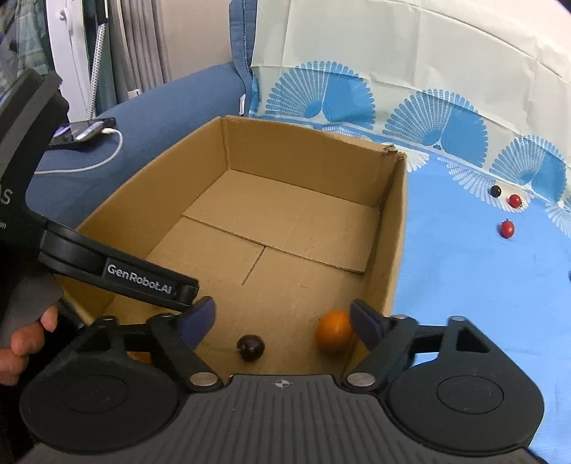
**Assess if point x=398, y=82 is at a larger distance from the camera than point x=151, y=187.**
Yes.

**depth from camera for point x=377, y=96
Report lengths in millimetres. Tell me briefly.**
Somewhere near 528 mm.

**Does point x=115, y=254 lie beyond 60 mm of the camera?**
Yes.

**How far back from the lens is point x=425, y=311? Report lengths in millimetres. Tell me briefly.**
The camera is 292 mm from point x=425, y=311.

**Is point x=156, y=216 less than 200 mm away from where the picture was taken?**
No.

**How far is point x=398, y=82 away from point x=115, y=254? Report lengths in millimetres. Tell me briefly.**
Roughly 629 mm in a straight line.

